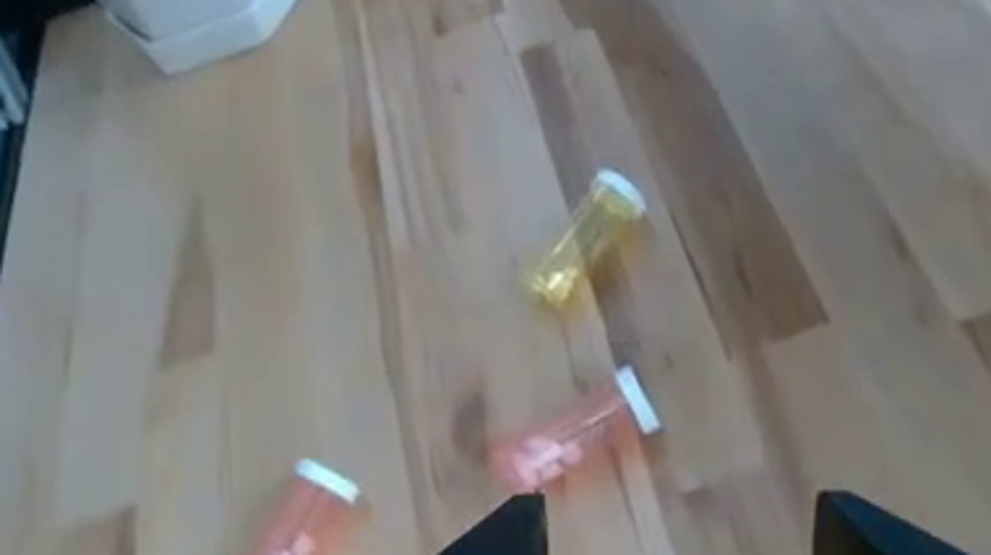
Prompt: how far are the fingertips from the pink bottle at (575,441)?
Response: 22.8 centimetres.

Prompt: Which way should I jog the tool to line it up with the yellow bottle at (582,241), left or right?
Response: Easy: left.

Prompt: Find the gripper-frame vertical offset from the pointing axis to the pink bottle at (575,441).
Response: Move the gripper 8.5 centimetres down.

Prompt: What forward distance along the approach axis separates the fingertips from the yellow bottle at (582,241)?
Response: Roughly 27.7 centimetres ahead of the tips.

